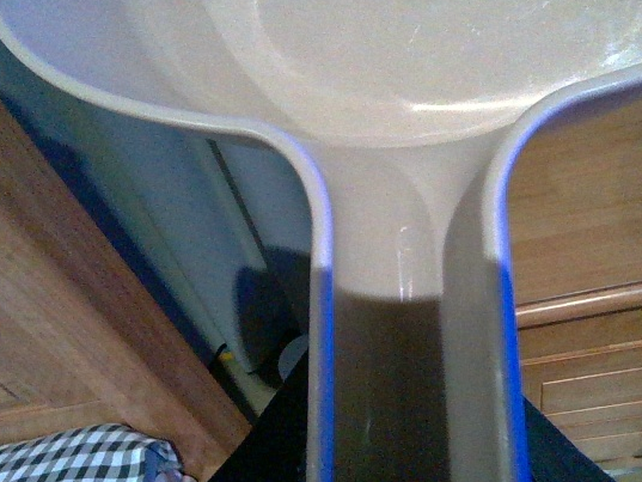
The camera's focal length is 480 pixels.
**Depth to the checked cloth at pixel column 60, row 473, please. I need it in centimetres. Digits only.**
44.0

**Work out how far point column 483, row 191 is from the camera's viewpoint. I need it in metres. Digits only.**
0.070

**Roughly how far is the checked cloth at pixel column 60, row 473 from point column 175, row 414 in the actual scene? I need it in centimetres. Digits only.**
11.2

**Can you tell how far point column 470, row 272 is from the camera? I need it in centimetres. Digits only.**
7.4

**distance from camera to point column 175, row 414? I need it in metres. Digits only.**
0.448

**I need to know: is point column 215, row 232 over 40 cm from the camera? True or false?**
True.

